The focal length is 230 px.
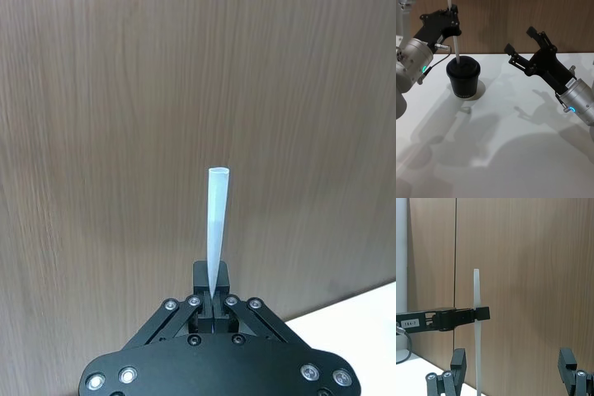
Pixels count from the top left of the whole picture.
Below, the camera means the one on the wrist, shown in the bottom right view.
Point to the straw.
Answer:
(478,342)

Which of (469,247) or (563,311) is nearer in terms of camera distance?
(563,311)

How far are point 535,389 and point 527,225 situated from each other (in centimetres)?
35.1

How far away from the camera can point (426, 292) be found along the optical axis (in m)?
0.834

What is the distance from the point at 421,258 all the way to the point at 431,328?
0.581 m

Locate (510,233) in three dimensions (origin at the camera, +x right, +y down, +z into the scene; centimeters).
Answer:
(3.5, -14.6, 52.2)

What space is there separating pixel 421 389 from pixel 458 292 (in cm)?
29.5

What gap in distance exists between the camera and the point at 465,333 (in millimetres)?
659

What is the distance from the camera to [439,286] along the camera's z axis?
763 mm

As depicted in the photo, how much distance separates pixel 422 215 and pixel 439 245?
171 mm

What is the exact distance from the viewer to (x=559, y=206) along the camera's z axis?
1.403 ft

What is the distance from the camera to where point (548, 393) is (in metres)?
0.447

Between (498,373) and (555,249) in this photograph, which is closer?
(555,249)

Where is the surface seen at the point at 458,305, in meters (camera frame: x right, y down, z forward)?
(-0.109, 0.027, 0.679)

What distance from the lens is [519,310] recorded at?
19.69 inches

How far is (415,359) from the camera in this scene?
2.796 feet

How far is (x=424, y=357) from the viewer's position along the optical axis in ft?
2.827

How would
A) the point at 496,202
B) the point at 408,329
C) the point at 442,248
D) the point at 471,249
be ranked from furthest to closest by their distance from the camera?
the point at 442,248 → the point at 471,249 → the point at 496,202 → the point at 408,329
